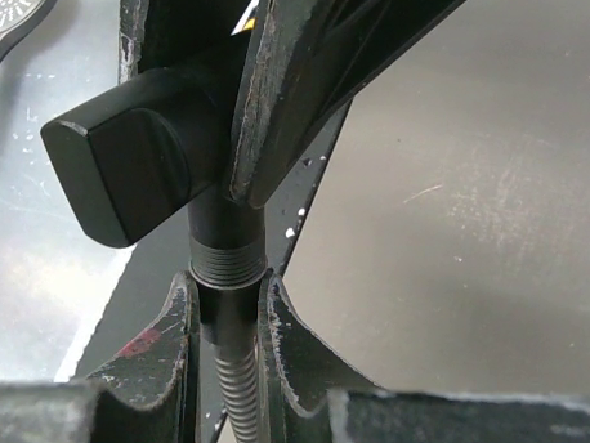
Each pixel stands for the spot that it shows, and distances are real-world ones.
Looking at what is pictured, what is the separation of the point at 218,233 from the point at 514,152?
0.26m

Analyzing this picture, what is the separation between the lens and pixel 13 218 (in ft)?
1.38

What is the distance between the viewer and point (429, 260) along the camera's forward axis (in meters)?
0.32

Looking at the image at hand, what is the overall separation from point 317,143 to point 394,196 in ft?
0.24

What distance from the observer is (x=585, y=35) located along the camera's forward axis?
35.7 cm

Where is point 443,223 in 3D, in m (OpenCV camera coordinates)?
(0.092, 0.001, 0.325)

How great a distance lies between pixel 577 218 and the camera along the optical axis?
1.001 feet

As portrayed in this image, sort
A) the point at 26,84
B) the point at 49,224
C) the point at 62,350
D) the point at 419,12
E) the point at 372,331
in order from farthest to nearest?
1. the point at 26,84
2. the point at 49,224
3. the point at 62,350
4. the point at 372,331
5. the point at 419,12

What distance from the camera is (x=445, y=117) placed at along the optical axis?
1.173ft

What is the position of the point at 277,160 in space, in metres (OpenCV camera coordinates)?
(-0.004, -0.012, 0.100)

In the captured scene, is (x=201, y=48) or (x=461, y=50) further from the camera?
(x=461, y=50)

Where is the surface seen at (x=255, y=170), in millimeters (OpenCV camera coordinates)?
(-8, -10, 98)

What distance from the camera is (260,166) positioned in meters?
0.10

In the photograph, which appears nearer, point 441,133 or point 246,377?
point 246,377

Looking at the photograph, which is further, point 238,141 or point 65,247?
point 65,247

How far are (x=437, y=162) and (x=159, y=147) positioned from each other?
0.29 metres

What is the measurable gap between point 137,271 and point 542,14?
0.34 meters

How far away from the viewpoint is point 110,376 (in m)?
0.08

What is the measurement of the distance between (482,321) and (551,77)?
0.17m

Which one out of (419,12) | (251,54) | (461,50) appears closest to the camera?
(251,54)

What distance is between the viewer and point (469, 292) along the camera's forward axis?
302mm

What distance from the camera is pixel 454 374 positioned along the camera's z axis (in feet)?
0.94

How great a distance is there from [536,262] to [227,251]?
0.755ft
